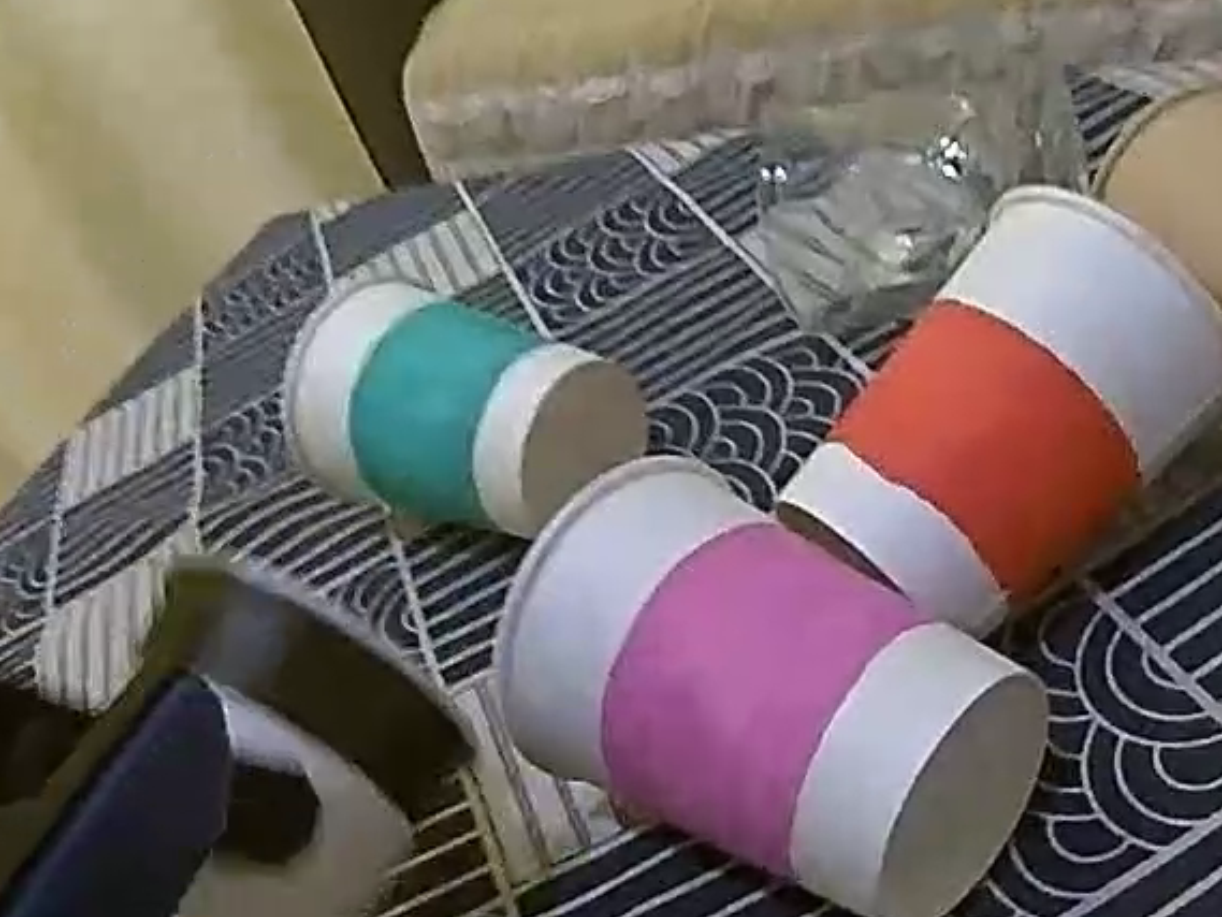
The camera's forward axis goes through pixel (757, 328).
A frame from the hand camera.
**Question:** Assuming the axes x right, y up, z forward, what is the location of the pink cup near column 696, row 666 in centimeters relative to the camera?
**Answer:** (-0.9, -6.4, 23.3)

